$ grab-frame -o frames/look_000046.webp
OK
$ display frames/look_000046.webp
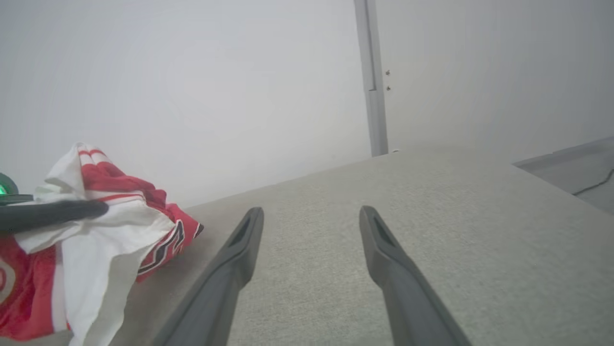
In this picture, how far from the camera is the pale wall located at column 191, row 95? 0.530 meters
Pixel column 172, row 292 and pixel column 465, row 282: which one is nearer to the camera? Pixel column 465, row 282
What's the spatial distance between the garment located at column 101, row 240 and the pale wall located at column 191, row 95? 0.429 meters
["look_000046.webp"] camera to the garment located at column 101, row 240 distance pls 0.179 meters
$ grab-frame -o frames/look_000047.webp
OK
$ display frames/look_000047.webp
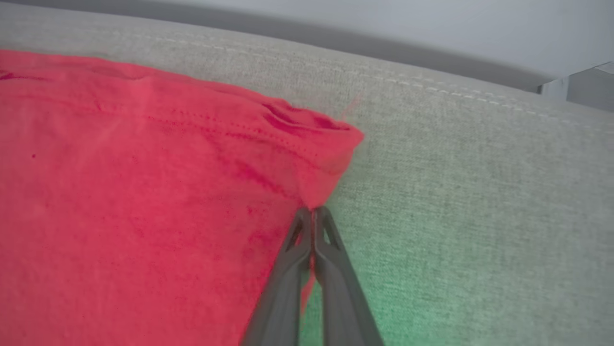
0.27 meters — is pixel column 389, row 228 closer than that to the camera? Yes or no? Yes
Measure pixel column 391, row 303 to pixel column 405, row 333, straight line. 0.020 meters
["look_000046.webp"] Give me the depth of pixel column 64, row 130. 0.517 meters
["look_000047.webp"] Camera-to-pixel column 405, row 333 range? 0.126 meters
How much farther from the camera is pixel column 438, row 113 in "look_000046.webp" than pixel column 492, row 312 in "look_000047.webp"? 0.560 meters
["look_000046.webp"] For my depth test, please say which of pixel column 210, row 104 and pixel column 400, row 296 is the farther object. Pixel column 210, row 104
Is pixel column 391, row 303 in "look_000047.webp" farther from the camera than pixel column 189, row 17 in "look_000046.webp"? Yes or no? No
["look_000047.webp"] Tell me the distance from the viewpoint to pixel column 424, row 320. 0.124 meters
